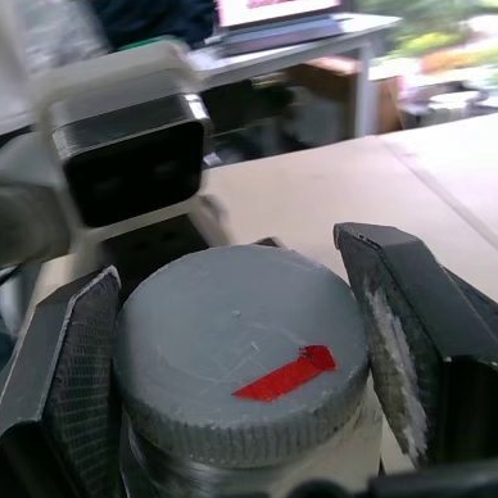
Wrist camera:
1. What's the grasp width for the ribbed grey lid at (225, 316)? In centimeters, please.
4.2 centimeters.
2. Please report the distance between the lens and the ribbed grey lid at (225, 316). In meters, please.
0.091 meters.
